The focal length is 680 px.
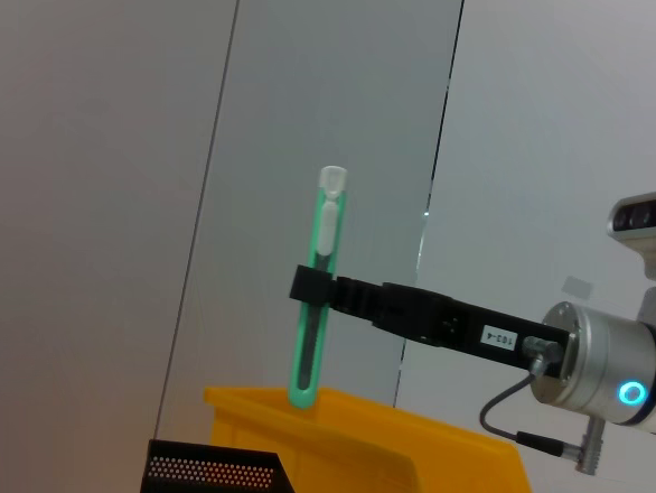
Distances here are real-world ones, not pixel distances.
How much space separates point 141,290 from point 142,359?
0.053 metres

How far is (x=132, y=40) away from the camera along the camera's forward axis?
0.482 m

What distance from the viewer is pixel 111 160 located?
1.572ft

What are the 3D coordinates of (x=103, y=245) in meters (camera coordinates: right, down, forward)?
(-0.157, 0.000, 0.481)

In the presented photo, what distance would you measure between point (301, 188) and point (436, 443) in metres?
0.272

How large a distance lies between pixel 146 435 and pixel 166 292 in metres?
0.112

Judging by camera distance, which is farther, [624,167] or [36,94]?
[624,167]

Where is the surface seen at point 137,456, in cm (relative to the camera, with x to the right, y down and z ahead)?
(-14.7, 16.2, 52.9)

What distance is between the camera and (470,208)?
869 mm

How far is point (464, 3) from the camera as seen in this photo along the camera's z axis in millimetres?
906

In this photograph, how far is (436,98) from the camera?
2.873ft

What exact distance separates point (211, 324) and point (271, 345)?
9.1 cm

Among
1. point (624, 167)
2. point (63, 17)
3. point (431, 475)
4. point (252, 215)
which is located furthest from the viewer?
point (624, 167)

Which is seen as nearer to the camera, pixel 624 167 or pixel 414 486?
pixel 414 486

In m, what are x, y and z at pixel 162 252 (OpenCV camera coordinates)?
(-0.127, 0.005, 0.526)

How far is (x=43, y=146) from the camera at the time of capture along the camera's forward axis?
0.437 m

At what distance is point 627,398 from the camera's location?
33.0 cm

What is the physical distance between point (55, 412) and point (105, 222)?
0.438ft

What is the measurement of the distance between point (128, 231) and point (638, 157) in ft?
1.919

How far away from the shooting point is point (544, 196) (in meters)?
0.828

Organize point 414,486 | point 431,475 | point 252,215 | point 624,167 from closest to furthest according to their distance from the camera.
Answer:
1. point 414,486
2. point 431,475
3. point 252,215
4. point 624,167

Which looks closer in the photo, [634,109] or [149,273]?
[149,273]

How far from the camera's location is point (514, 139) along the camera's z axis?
0.854 metres
